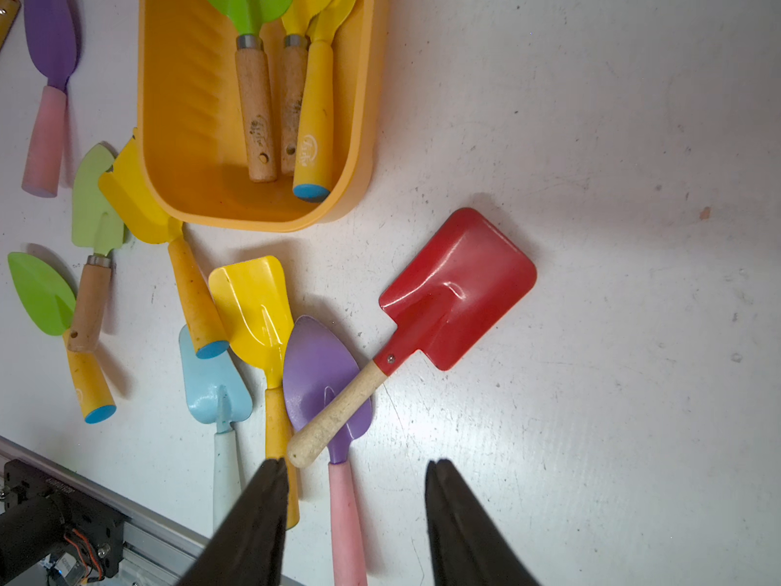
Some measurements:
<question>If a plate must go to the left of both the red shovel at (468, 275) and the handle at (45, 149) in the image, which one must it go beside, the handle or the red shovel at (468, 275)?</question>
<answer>the handle</answer>
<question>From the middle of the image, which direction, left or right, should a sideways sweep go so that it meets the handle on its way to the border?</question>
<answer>left</answer>
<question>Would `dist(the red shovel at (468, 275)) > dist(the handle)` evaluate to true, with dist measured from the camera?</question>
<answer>no</answer>
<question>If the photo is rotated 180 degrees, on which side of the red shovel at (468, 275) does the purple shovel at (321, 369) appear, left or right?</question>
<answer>right</answer>
